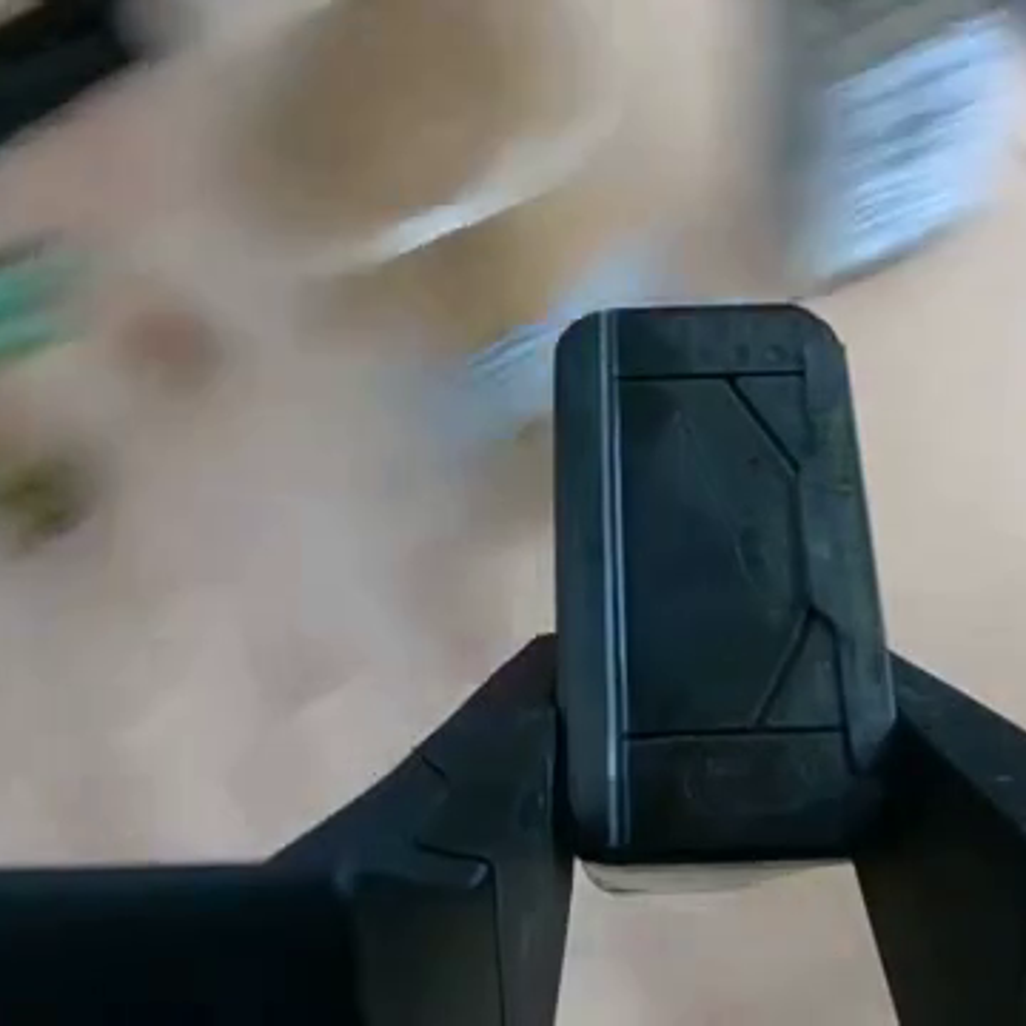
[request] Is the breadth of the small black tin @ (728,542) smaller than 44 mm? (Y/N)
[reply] Y
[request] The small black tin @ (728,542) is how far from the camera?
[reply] 8.7 cm
